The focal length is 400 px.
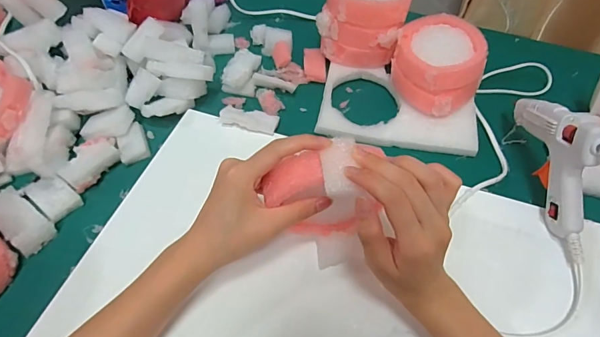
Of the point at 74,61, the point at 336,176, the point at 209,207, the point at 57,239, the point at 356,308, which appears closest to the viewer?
the point at 336,176

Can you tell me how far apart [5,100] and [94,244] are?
0.517ft

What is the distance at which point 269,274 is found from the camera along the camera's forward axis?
14.22 inches

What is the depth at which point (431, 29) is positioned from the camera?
43.8 cm

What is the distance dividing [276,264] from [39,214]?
21.3 cm

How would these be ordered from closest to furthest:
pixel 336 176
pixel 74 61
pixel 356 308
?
1. pixel 336 176
2. pixel 356 308
3. pixel 74 61

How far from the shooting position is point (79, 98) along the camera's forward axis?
43.2cm

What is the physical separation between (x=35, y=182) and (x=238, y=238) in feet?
0.796

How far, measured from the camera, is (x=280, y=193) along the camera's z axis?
29.5 centimetres

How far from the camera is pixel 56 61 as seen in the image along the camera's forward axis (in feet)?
1.548

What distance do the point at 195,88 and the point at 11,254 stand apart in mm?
220

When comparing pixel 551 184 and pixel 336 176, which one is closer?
pixel 336 176

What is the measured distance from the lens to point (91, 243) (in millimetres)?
387

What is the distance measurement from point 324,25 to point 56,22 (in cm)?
31.3

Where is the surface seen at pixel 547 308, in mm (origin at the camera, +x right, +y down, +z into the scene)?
(215, 121, 337)

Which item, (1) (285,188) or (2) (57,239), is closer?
(1) (285,188)

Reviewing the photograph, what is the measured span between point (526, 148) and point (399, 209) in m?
0.266

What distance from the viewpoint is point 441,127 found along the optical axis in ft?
1.431

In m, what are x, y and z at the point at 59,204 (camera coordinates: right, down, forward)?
(-0.220, 0.032, 0.406)

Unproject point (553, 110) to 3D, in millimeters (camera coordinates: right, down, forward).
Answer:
(241, -55, 356)

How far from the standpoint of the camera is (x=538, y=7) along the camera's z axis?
20.22 inches

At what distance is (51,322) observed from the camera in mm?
358
